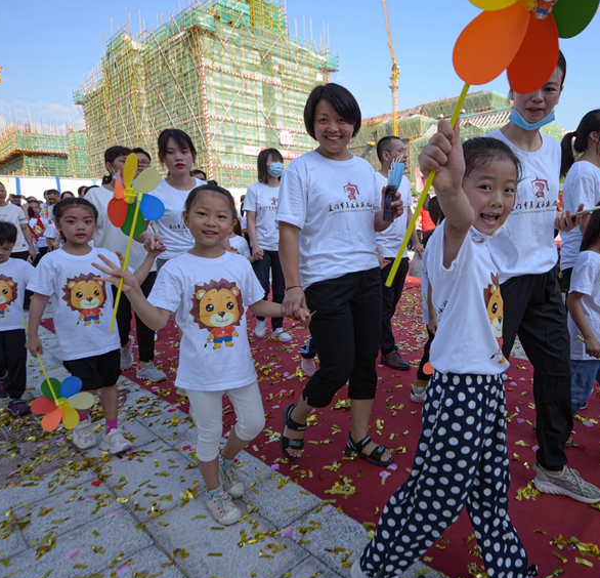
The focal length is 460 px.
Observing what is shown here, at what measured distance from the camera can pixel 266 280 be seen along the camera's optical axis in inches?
230

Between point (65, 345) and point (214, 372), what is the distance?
1321 mm

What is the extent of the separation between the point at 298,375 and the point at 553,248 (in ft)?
8.76

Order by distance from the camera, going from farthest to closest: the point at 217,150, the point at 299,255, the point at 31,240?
the point at 217,150
the point at 31,240
the point at 299,255

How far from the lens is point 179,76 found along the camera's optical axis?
29.3 m

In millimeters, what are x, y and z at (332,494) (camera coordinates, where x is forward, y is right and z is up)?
(2442, 177, -1079)

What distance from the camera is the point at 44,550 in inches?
86.3

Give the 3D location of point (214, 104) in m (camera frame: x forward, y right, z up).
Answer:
(28.43, -5.15, 11.34)

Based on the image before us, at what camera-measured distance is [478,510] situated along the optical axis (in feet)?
5.16

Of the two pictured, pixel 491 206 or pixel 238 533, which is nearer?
pixel 491 206

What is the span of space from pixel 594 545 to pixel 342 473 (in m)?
1.25

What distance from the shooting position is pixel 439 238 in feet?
5.07

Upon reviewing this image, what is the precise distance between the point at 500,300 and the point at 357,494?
53.8 inches

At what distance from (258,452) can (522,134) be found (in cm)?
237

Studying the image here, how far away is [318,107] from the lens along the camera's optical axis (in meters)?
2.37

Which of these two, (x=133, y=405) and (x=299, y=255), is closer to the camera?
(x=299, y=255)

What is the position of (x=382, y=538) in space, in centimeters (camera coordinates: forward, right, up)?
(162, 29, -88)

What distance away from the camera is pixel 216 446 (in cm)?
233

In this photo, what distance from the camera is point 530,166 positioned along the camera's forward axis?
2063mm

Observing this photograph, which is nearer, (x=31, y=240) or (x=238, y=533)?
(x=238, y=533)

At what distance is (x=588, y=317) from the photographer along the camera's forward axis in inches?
104

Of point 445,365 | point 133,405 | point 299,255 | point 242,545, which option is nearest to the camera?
point 445,365

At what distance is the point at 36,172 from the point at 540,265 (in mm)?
58897
